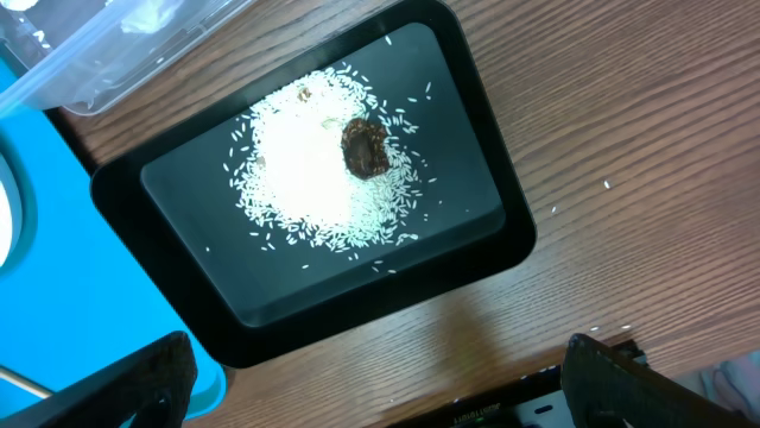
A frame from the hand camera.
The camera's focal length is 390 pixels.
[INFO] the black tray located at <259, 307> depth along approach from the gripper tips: 0.203 m.
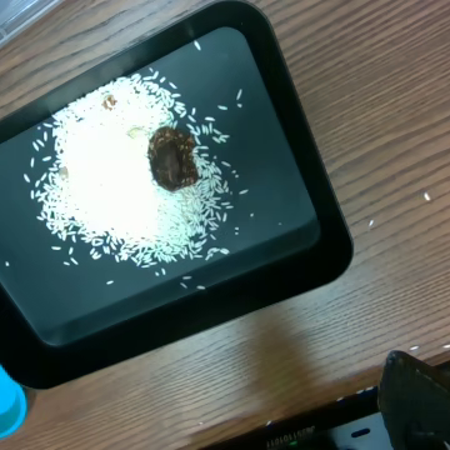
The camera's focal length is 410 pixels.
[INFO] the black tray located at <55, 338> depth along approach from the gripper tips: 0.201 m.
